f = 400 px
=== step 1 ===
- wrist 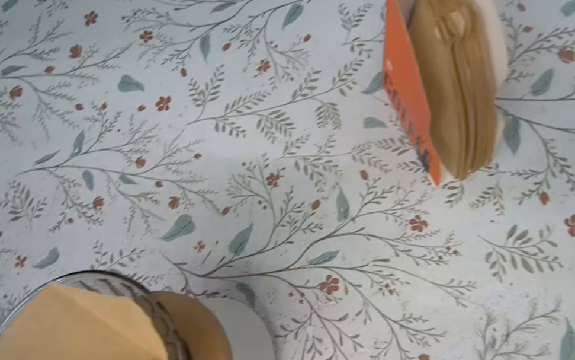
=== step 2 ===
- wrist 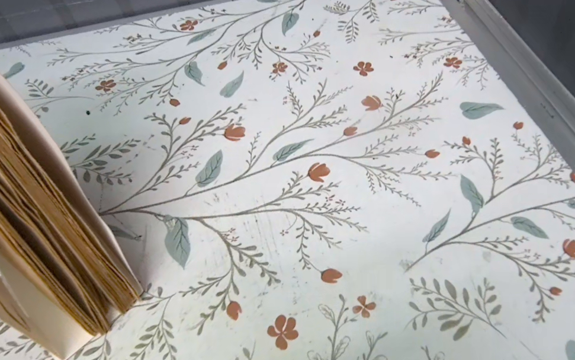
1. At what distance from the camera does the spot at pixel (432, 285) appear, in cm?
Around 21.3 centimetres.
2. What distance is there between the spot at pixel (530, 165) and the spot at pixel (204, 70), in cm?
Around 26.7 centimetres.
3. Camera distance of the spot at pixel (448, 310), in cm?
Around 20.2 centimetres.
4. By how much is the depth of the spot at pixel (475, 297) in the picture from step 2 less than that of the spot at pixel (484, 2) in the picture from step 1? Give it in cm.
5.5 centimetres.
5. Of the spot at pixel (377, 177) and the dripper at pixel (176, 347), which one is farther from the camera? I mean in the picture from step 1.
The spot at pixel (377, 177).
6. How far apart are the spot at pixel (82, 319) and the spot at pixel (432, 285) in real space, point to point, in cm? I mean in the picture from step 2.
Around 18.6 centimetres.
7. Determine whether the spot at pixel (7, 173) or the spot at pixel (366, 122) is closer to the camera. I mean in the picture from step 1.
The spot at pixel (366, 122).
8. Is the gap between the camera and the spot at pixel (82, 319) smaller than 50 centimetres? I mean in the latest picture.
Yep.
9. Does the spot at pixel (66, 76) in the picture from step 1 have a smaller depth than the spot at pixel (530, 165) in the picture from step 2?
Nope.
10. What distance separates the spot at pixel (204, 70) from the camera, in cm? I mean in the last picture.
Around 36.2 centimetres.
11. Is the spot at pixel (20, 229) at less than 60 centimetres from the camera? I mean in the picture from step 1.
Yep.
